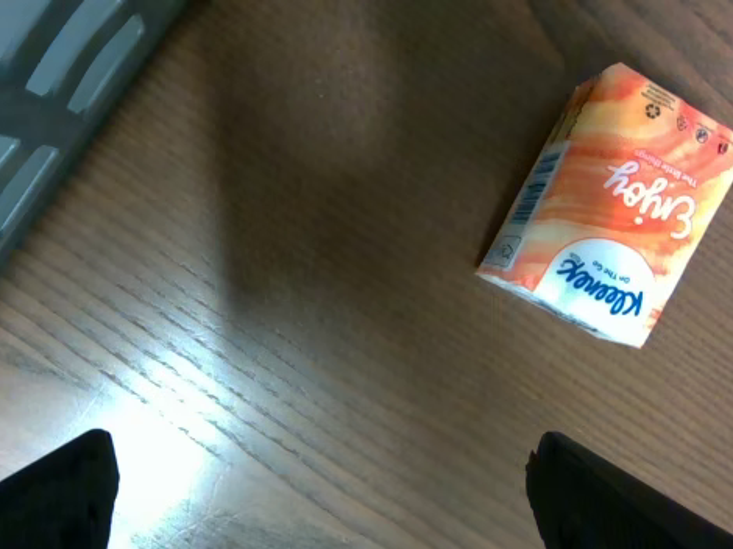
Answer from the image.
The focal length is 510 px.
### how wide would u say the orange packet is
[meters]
0.055

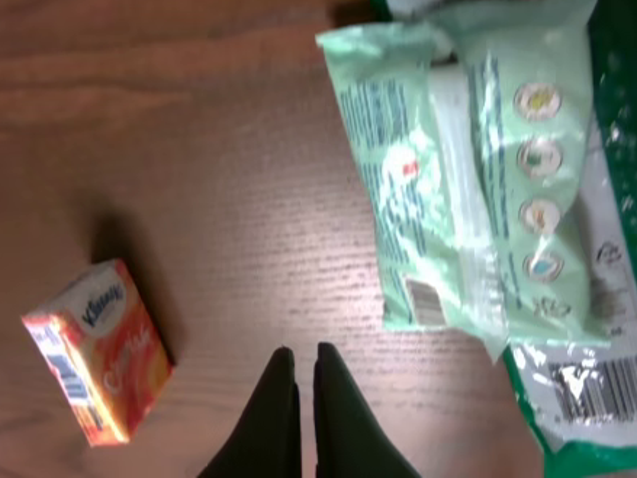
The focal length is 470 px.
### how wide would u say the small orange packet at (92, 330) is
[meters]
0.051

